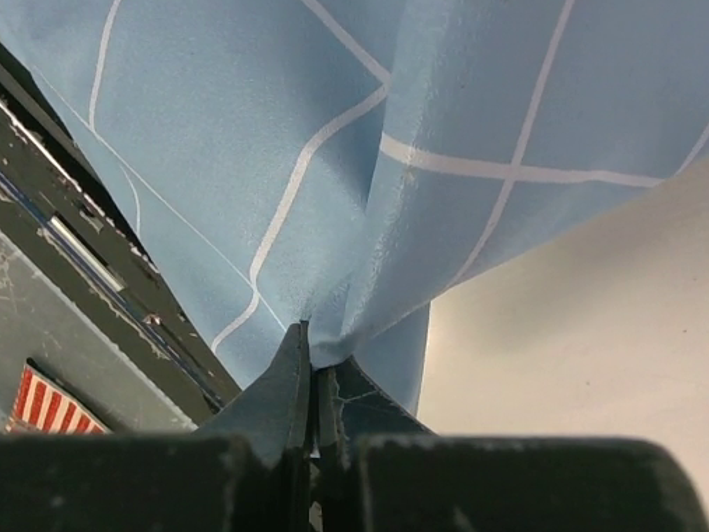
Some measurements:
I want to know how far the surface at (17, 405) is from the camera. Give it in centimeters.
58.2
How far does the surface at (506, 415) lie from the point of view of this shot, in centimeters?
30.9
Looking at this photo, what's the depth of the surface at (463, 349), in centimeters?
29.3
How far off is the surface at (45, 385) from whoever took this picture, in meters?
0.529
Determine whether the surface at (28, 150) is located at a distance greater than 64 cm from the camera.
Nope.
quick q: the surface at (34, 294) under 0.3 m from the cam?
Nope.
